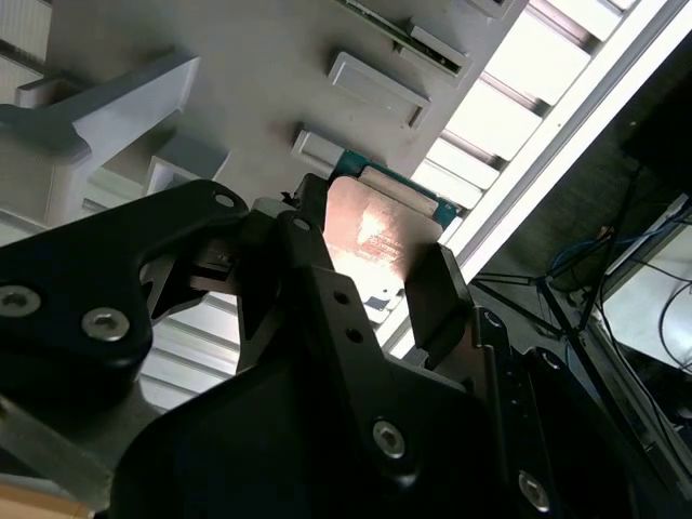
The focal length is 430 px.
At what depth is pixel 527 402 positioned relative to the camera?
8.6 centimetres

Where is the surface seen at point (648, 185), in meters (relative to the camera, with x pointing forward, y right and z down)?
(1.151, 0.825, -0.196)

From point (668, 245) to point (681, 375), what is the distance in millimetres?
695

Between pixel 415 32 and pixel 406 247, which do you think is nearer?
pixel 406 247

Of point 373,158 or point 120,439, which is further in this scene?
point 373,158

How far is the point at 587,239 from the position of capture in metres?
1.27

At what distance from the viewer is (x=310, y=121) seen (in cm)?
25.4

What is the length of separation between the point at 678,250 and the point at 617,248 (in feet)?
0.63

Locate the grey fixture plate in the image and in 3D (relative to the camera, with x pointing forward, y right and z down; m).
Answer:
(216, 118), at (0.255, -0.076, -0.083)

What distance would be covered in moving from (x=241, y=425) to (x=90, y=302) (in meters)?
0.03

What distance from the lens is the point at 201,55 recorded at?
236mm

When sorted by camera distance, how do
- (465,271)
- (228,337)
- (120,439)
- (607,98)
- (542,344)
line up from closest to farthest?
(120,439)
(607,98)
(465,271)
(228,337)
(542,344)

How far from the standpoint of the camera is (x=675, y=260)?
1144mm

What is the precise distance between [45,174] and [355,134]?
169 millimetres

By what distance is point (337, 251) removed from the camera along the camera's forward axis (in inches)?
5.83

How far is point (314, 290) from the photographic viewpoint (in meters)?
0.09

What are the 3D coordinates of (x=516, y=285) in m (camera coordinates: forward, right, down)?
(1.279, 0.514, 0.085)

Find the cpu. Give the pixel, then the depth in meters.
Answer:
(378, 231), 0.148 meters

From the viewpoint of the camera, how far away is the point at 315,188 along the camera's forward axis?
0.14m
